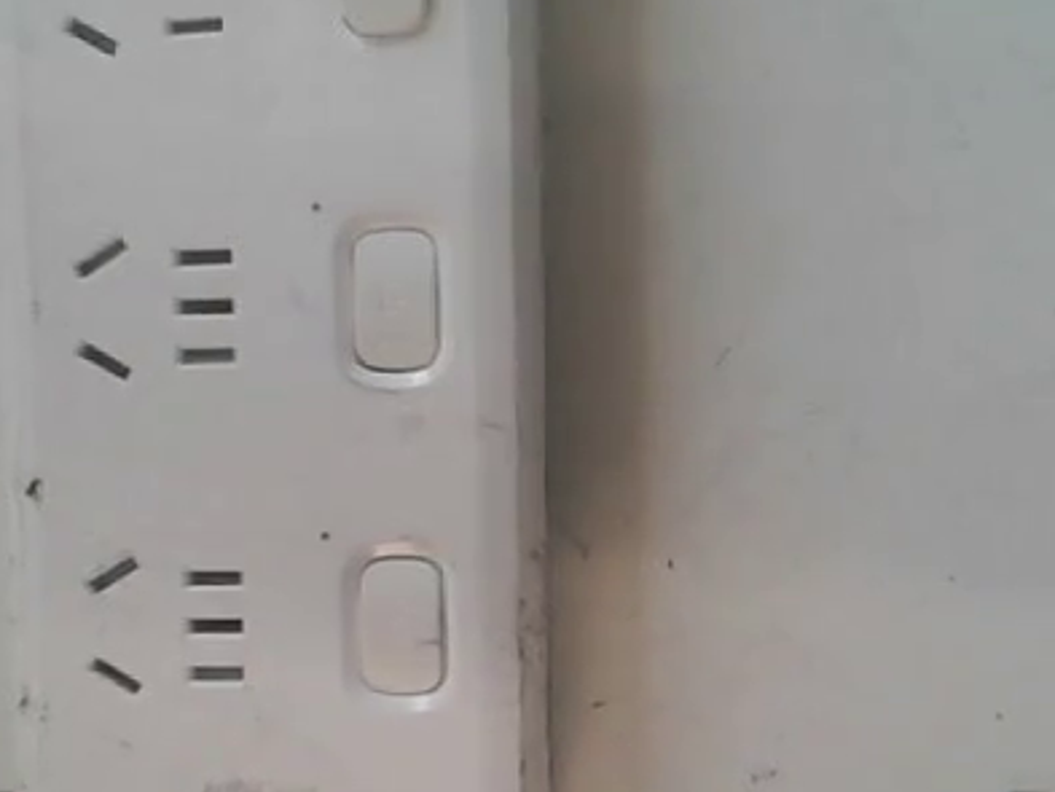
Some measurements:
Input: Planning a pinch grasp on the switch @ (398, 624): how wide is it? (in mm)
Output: Looks like 11 millimetres.
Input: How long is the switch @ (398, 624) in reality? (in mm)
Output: 17 millimetres or so.
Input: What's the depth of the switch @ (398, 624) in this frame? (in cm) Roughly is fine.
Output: Around 16 centimetres.
